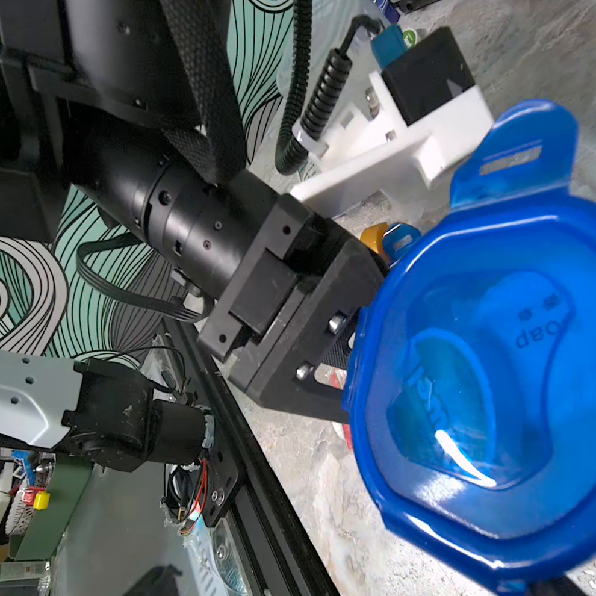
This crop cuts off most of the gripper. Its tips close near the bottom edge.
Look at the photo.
| the lid at (534, 399) along-axis offset from fingertips | 1.6cm |
| end effector lateral offset to the lid at (534, 399) | Right by 4.3cm |
| hand-cam up/down offset from the gripper's centerline to the lid at (534, 399) | Up by 3.8cm |
